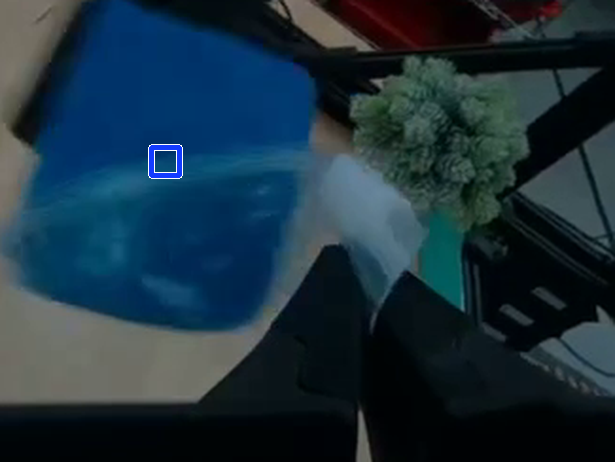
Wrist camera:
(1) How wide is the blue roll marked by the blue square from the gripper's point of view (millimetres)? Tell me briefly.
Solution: Approximately 49 mm.
